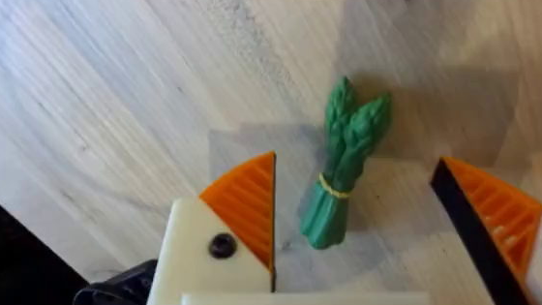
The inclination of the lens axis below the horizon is 69 degrees.
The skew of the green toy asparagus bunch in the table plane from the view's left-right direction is 77 degrees.
